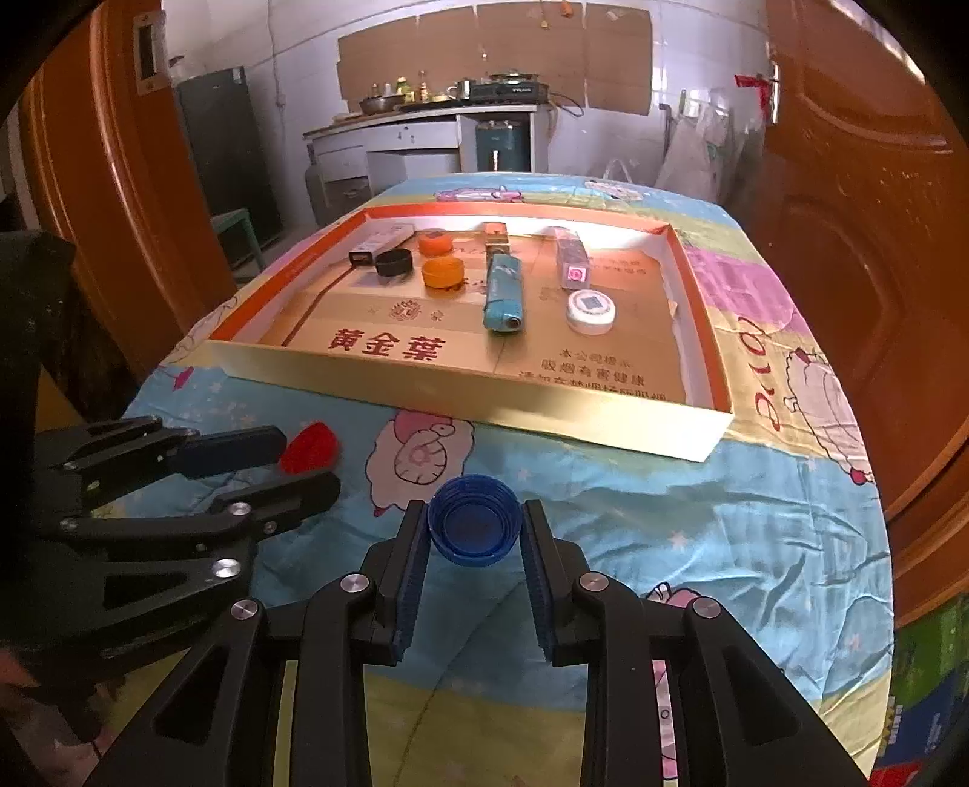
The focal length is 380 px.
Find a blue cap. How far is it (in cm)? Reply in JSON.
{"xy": [474, 528], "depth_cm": 11.8}
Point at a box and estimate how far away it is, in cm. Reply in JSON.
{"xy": [473, 406], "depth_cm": 16.8}
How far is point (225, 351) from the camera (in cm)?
19.6
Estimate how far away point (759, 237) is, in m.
0.68
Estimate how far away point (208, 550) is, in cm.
8.2
